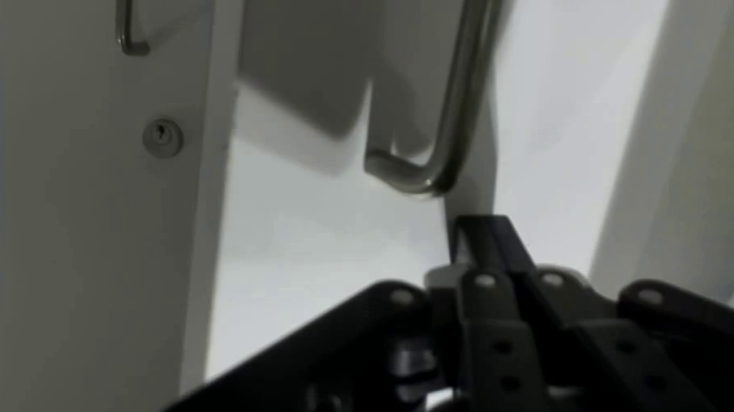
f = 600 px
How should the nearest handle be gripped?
Around its straight bar
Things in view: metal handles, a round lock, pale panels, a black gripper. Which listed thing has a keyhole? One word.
Lock
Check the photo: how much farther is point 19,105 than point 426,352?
approximately 24.0 centimetres
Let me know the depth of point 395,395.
approximately 12.4 centimetres
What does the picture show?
A black gripper is close to a curved metal handle on a pale cabinet-like surface, with another handle and a keyhole to the left.
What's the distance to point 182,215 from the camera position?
approximately 38.1 centimetres
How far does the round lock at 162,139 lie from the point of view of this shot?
approximately 36.5 centimetres
